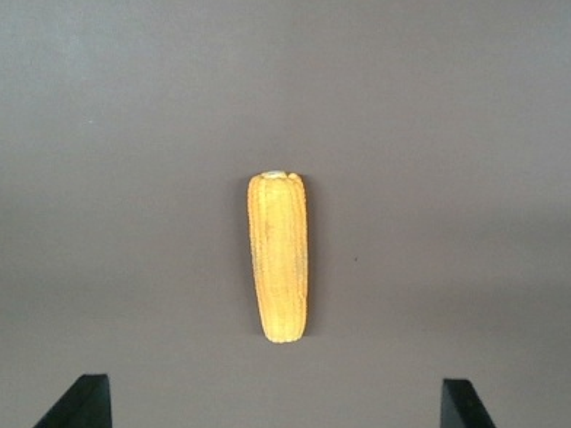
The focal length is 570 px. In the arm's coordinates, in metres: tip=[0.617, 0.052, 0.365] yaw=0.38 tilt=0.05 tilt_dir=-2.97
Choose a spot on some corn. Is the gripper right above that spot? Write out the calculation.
Corn: at (274, 192)
Going straight down, the gripper lands at: (320, 208)
Gap right in the picture ≈ -0.037 m
Gap up in the picture ≈ 0.020 m
Picture right, in the arm's axes = (cos(yaw), sin(yaw)) = (cos(0.38), sin(0.38)) = (0.929, 0.371)
Picture up, in the arm's axes = (-sin(yaw), cos(yaw)) = (-0.371, 0.929)
Move = gap right × picture right + gap up × picture up = -0.037 × (0.929, 0.371) + 0.020 × (-0.371, 0.929) = (-0.042, 0.005) m
New position = tip + move = (0.617, 0.052) + (-0.042, 0.005) = (0.575, 0.057) m
Distance to move = √((-0.042)² + 0.005²) = 0.042 m
Lined up (within 0.02 m)? 0.042 ≥ 0.02, so no
